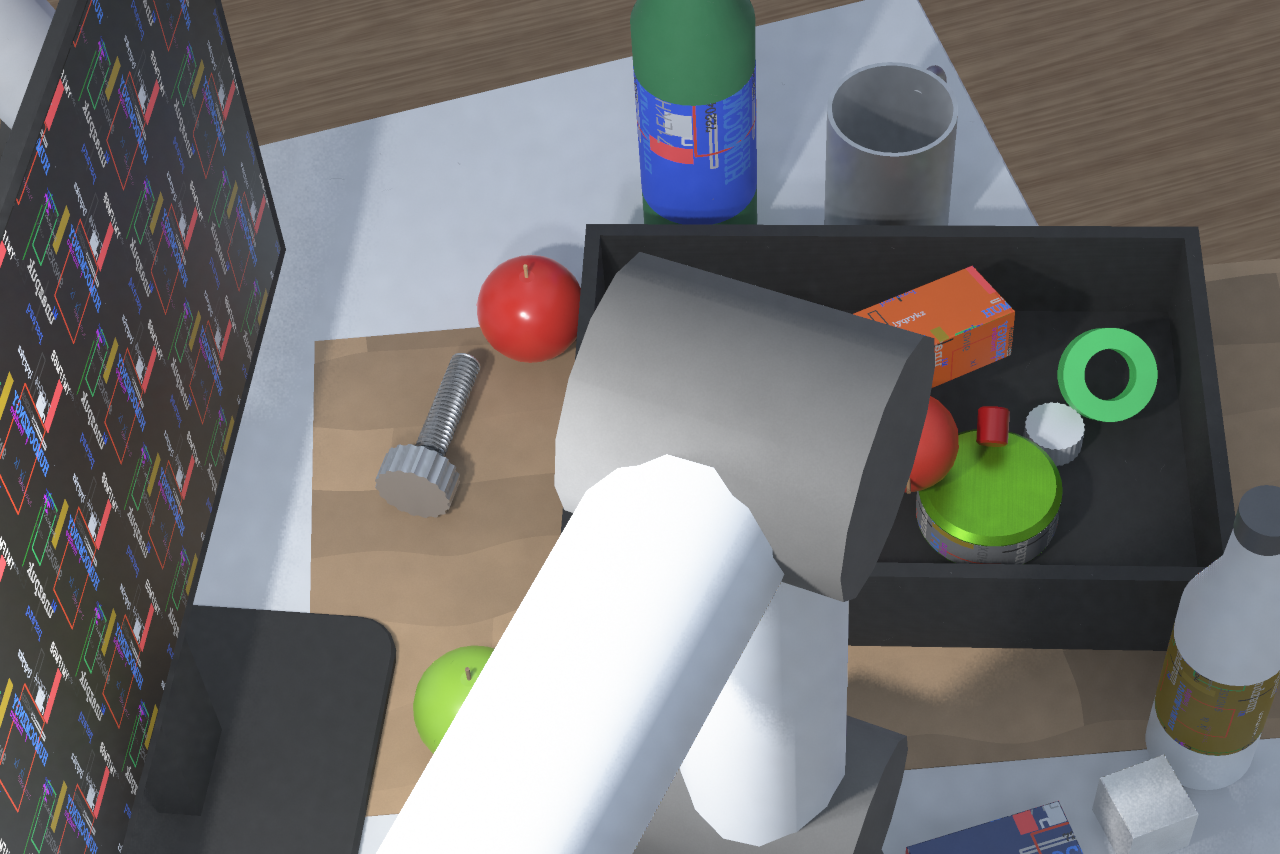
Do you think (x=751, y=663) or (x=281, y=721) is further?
(x=281, y=721)

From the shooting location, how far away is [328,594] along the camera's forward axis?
137.6cm

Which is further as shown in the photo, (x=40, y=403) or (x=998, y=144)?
(x=998, y=144)

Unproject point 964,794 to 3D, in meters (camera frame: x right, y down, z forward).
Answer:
(0.181, 0.205, 1.278)

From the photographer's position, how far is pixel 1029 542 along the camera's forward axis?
1339 mm

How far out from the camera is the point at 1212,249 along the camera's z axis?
2716 mm

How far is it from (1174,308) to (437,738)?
0.544 meters

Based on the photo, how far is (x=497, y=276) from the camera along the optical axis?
1.441 metres

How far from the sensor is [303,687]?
132.7cm

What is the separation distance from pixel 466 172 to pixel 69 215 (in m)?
0.605

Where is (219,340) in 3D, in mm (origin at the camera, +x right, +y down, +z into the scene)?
(-225, -46, 1227)

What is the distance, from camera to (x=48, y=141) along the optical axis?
37.87 inches

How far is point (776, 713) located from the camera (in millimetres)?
966

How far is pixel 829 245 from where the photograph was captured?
4.703 feet

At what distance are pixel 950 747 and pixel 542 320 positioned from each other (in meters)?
0.367

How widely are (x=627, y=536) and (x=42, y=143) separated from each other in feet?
1.074

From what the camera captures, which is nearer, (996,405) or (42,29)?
(42,29)
